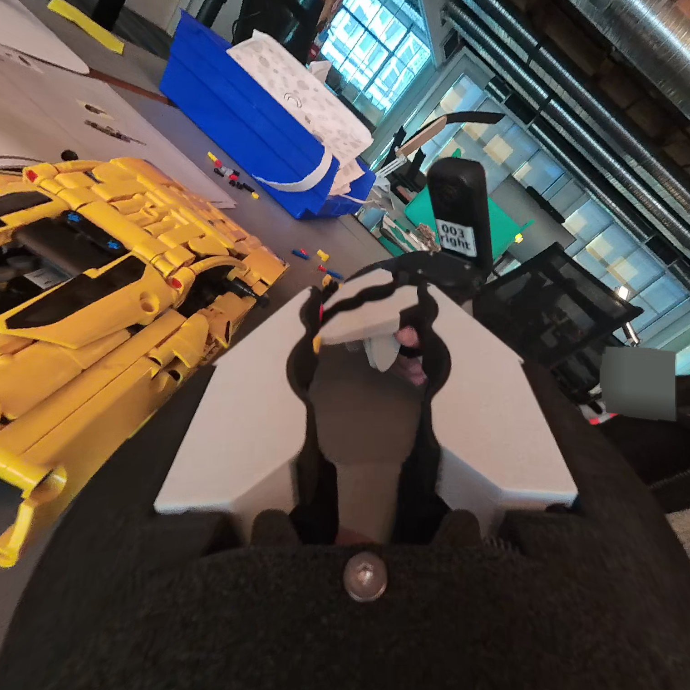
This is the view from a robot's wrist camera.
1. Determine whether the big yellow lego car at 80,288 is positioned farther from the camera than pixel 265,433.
Yep.
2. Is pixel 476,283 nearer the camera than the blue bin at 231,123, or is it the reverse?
pixel 476,283
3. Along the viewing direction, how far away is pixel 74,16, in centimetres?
47.6
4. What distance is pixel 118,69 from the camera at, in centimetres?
46.0
